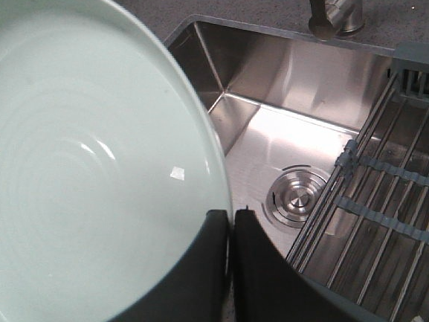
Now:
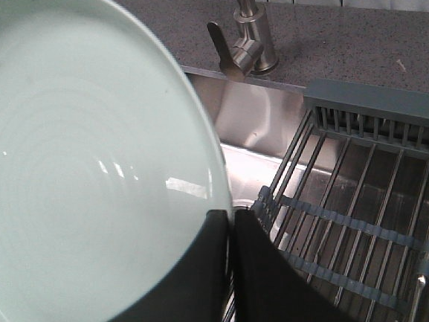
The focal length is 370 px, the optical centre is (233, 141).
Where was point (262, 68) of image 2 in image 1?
[348, 29]
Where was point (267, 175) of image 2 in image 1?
[331, 143]
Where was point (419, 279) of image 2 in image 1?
out of view
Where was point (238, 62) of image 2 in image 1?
[330, 19]
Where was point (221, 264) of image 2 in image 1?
on the gripper
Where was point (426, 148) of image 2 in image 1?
out of view
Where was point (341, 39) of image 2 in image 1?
out of view
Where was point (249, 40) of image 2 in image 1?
out of view
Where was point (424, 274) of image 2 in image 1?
out of view
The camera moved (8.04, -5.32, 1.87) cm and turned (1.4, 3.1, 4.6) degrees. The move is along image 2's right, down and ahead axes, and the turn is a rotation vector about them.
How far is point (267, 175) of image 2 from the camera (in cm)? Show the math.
Same point in image 1: (331, 143)
Lens distortion: small
Without the rotation = (331, 143) rotated by (-1.4, -3.1, -4.6) degrees = (310, 145)
Disparity in x = 310 - 267 = 43 px
Pixels from centre = 310 - 233 = 77 px
Depth = (focal length · move right - pixels from centre · move ahead) / disparity = (370 · 8.04 - 77 · 1.87) / 43 = (2974.8 - 143.99) / 43 = 2830.81 / 43 = 65.8 cm
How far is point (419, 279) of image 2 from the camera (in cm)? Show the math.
Same point in image 1: out of view, so can't triangulate
Estimated depth ≈ 31.5 cm
